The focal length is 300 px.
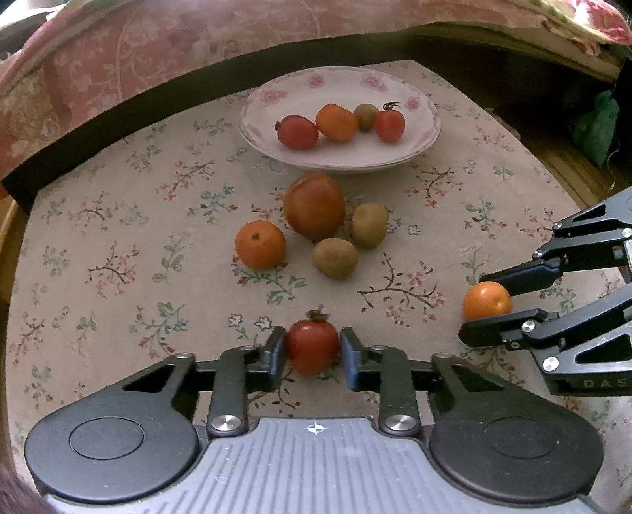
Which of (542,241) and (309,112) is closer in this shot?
(542,241)

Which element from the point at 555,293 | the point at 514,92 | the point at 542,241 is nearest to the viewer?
the point at 555,293

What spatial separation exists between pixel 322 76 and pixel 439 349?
29.9cm

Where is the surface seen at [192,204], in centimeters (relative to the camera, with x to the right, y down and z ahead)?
(-10.3, -5.2, 23.0)

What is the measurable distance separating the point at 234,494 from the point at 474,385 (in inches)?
2.91

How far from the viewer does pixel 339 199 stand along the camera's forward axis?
0.616 ft

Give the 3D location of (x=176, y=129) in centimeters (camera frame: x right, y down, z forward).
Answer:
(-16.1, -15.8, 28.9)

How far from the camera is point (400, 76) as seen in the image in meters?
0.328

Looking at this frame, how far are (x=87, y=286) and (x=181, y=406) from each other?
193mm

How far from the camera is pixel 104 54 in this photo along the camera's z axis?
0.671ft

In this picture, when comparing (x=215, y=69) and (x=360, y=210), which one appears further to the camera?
(x=215, y=69)

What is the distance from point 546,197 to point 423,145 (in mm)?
149

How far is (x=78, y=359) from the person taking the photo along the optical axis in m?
0.160

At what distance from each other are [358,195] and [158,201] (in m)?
0.174

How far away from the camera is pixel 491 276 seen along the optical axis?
0.165 meters

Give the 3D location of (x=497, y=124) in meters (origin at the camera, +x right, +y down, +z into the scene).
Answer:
(0.222, -0.173, 0.278)

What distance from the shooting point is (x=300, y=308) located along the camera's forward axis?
0.183m

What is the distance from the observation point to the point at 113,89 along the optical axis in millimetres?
237

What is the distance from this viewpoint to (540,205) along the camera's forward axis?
0.713 feet

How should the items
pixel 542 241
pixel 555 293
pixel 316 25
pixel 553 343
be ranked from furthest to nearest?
pixel 316 25, pixel 542 241, pixel 555 293, pixel 553 343

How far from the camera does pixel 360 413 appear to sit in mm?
149

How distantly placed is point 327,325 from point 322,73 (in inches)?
11.11

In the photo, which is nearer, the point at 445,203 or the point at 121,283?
the point at 121,283
